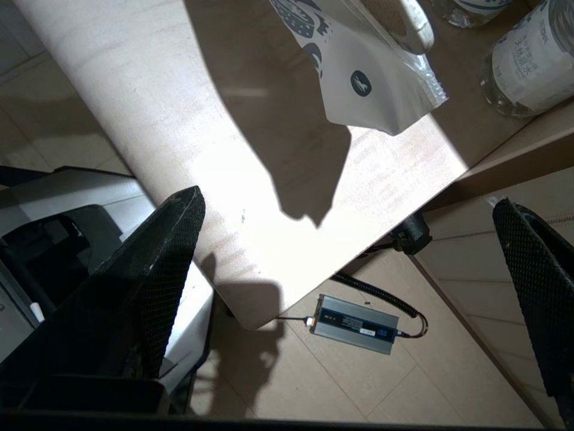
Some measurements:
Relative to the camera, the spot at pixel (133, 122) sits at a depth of twenty-seven centimetres.
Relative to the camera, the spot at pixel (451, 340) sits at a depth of one hundred five centimetres.
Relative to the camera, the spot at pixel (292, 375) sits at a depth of one hundred one centimetres.
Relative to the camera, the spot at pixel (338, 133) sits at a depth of twenty-eight centimetres.
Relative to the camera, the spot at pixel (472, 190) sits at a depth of twenty-eight centimetres.
